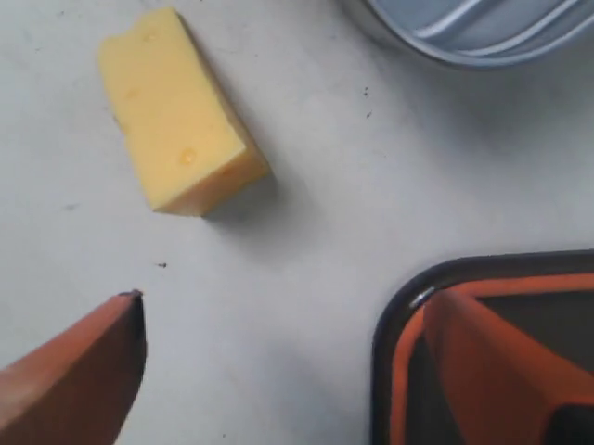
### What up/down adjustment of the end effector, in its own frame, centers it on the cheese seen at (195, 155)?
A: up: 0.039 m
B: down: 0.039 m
A

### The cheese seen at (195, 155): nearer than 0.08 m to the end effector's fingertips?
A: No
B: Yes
B

